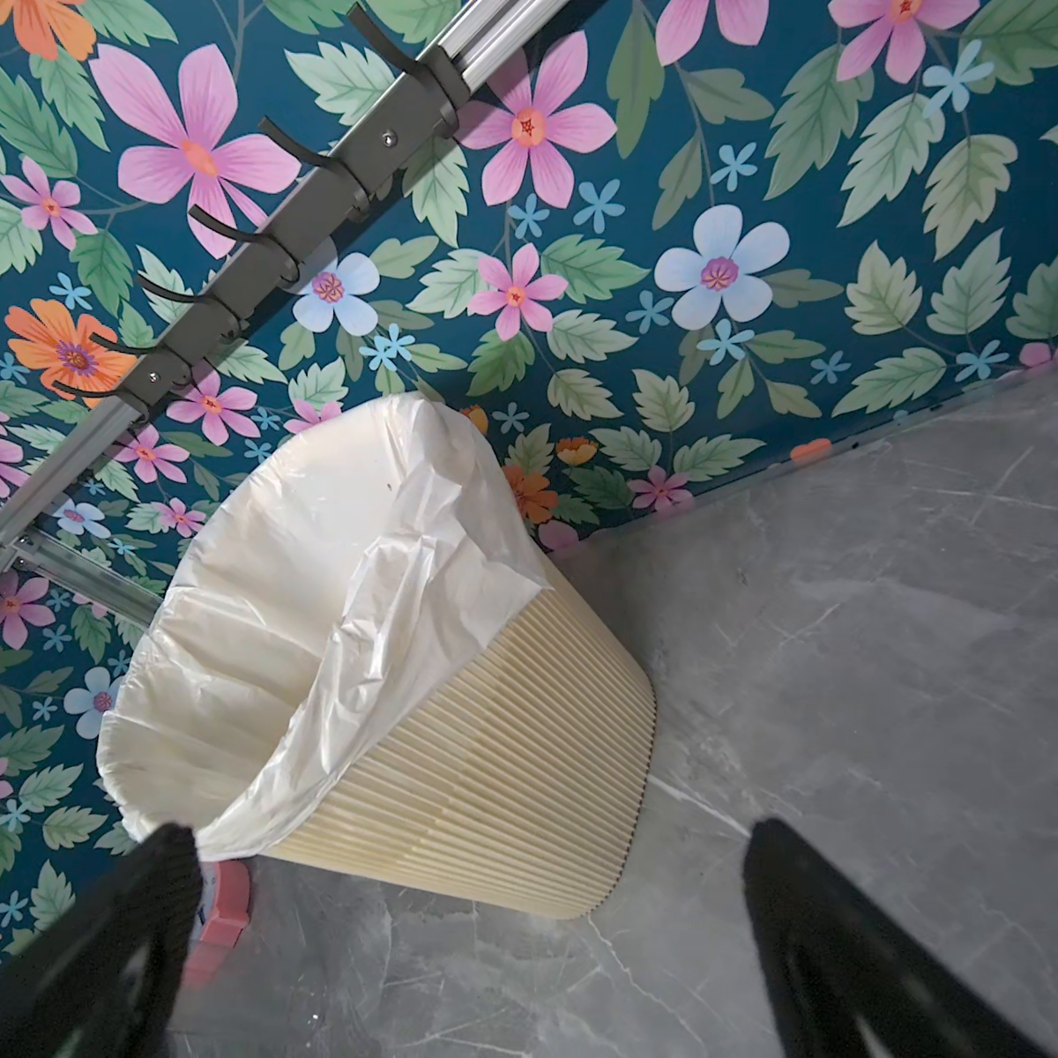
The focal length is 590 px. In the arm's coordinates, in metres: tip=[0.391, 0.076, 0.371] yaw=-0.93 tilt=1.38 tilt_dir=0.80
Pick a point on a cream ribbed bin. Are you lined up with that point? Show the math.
Cream ribbed bin: at (495, 780)
Going straight down, the gripper lands: below the picture
Gap right in the picture ~ -0.120 m
Gap up in the picture ~ 0.120 m
Picture right, in the arm's axes = (cos(yaw), sin(yaw)) = (cos(-0.93), sin(-0.93)) = (0.598, -0.802)
Picture up, in the arm's axes = (-sin(yaw), cos(yaw)) = (0.802, 0.598)
Move = gap right * picture right + gap up * picture up = -0.120 * (0.598, -0.802) + 0.120 * (0.802, 0.598) = (0.024, 0.168) m
Target = tip + move = (0.391, 0.076) + (0.024, 0.168) = (0.415, 0.244) m
Length of the move = sqrt(0.024**2 + 0.168**2) = 0.170 m
Lined up (within 0.02 m)? 0.170 >= 0.02, so no
